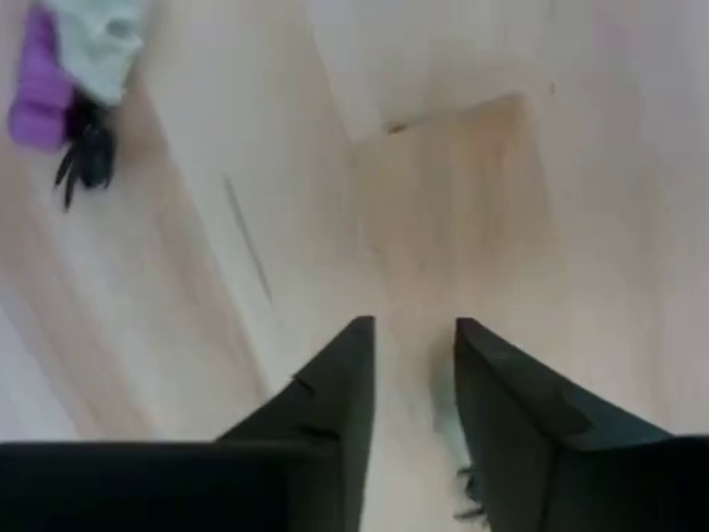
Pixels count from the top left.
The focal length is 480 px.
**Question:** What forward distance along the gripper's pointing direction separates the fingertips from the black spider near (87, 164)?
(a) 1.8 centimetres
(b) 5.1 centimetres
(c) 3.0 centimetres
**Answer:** (c) 3.0 centimetres

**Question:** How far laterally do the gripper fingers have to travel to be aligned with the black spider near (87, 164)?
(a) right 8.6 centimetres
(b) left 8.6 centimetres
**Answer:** (b) left 8.6 centimetres

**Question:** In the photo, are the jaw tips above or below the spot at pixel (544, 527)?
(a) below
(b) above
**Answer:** (b) above

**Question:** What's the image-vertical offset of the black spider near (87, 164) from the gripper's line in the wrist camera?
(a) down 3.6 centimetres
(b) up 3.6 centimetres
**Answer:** (b) up 3.6 centimetres

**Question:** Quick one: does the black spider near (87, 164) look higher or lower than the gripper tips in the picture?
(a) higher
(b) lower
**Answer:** (a) higher

